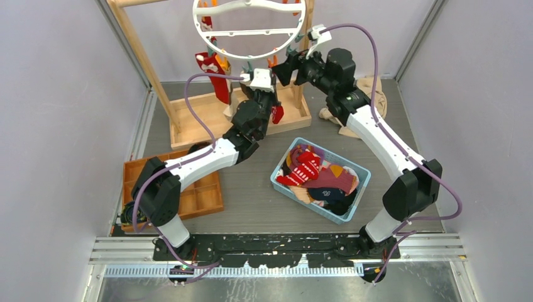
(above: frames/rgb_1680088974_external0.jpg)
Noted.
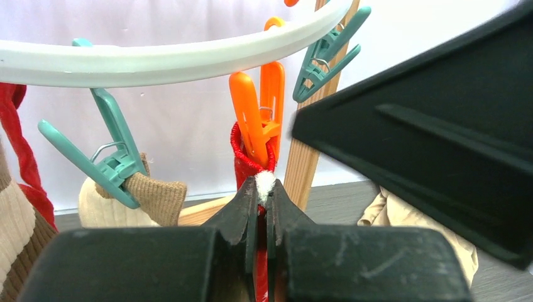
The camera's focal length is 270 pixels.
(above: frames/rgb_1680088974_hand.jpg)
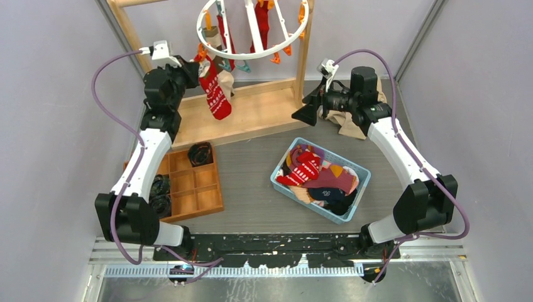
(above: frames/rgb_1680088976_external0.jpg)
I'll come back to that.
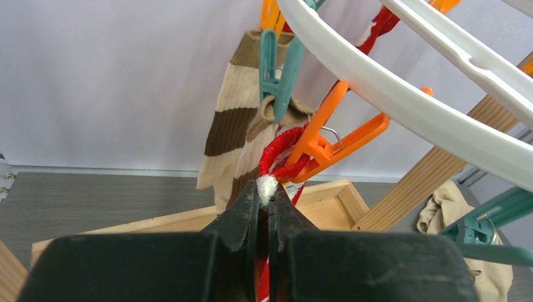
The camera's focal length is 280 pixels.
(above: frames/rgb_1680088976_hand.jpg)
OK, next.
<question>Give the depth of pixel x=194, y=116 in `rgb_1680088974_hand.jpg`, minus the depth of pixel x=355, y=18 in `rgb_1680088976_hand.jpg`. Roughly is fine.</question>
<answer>0.08 meters.</answer>
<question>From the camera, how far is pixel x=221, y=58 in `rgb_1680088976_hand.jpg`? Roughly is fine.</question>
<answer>0.43 meters.</answer>
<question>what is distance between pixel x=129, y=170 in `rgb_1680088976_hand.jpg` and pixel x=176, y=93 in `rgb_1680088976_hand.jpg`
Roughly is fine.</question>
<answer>0.21 meters.</answer>
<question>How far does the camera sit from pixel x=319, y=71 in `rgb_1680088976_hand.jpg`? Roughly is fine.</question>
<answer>0.47 meters.</answer>
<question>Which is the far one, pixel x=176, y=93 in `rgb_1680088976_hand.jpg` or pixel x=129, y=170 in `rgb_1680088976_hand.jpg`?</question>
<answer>Pixel x=129, y=170 in `rgb_1680088976_hand.jpg`.</answer>
